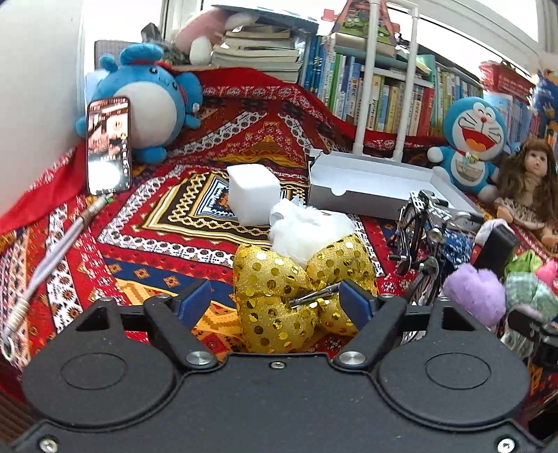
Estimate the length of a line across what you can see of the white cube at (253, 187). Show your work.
Real size ≈ 7.9 cm
Edges: (252, 163), (256, 226)
Size in pixels = √((256 - 252)² + (226 - 163)²) = 63 px
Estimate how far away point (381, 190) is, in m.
0.454
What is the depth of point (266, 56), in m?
0.474
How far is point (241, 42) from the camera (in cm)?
49.0
